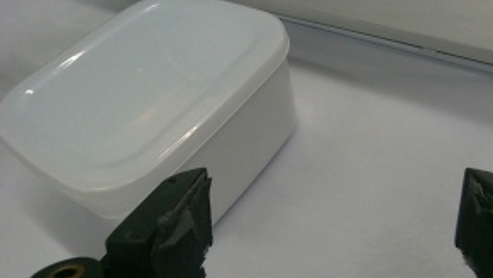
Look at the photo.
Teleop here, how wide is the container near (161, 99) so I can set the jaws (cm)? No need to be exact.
About 12 centimetres.
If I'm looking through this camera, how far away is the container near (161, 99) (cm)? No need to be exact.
About 16 centimetres.
